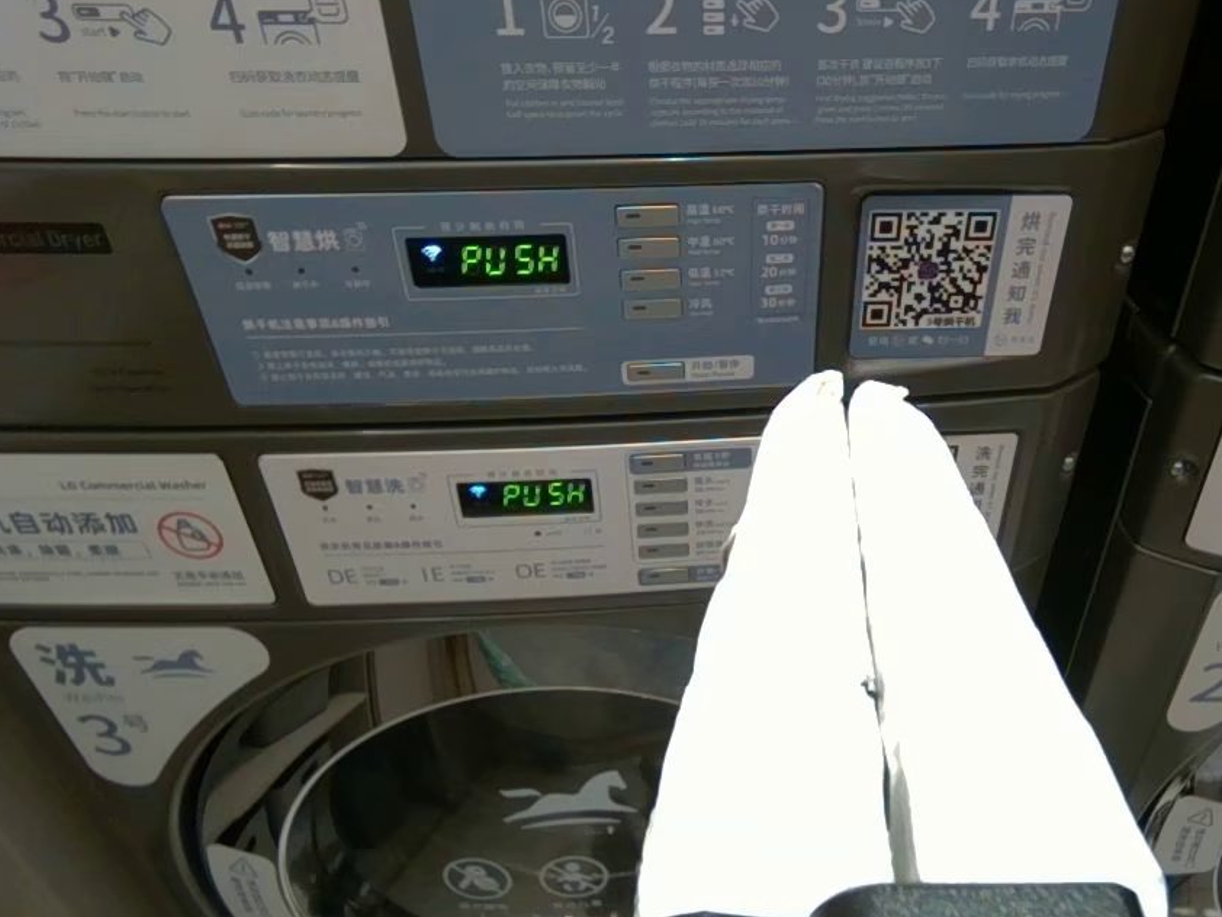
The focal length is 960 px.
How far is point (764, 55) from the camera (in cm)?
38.5
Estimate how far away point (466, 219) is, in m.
0.41
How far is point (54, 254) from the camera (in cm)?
41.5
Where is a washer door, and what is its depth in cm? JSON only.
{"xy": [511, 813], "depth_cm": 70.7}
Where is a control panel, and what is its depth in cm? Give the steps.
Position in the image: (497, 292)
Edges: (197, 303), (818, 288)
Apparent size = √((818 - 197)² + (303 - 288)²) = 621 px
Real size ≈ 28.1 cm
Distance from the camera = focal length × real size / apparent size = 960 × 28.1 / 621 = 43.4 cm
